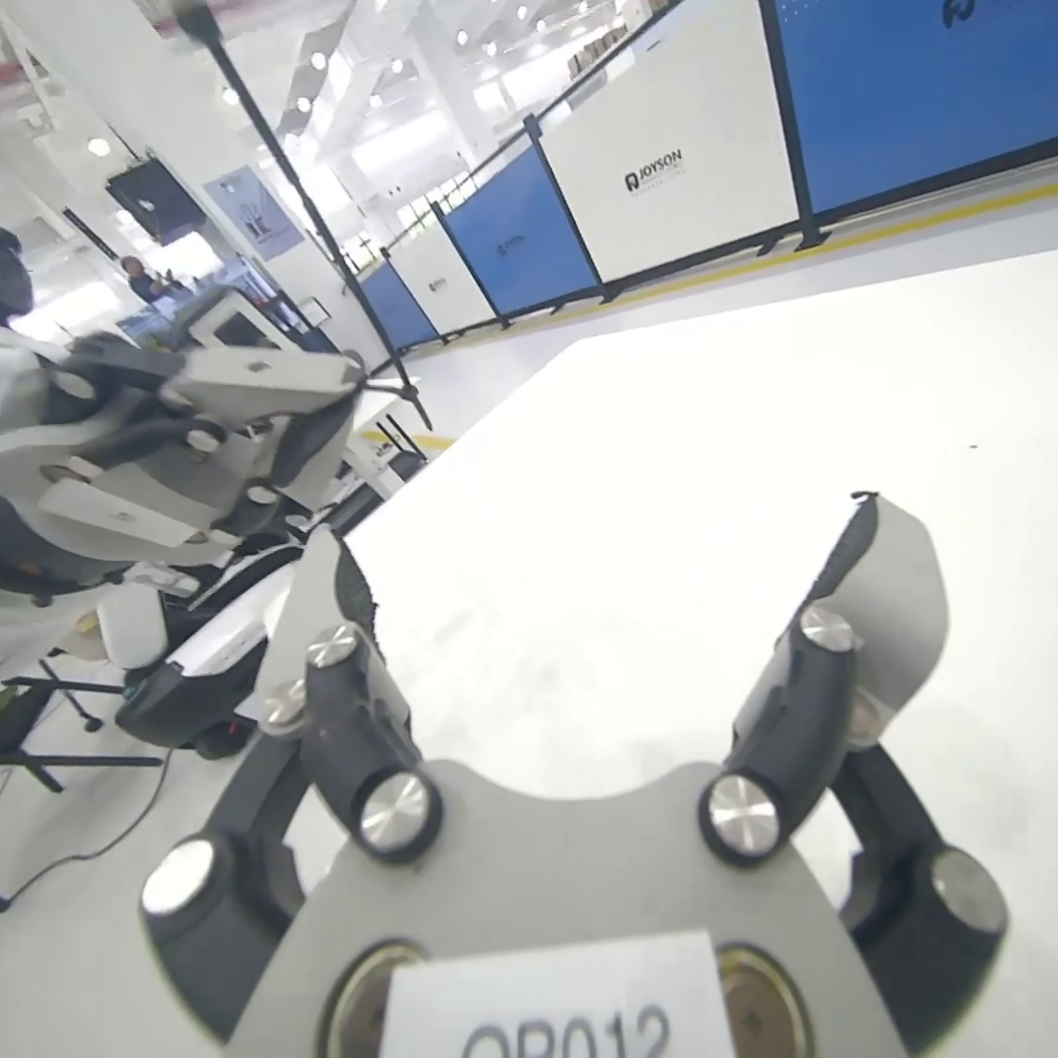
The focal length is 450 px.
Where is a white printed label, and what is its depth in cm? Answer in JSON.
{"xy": [646, 997], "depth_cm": 4.4}
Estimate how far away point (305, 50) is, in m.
4.356
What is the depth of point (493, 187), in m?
2.999
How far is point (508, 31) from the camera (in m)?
4.156
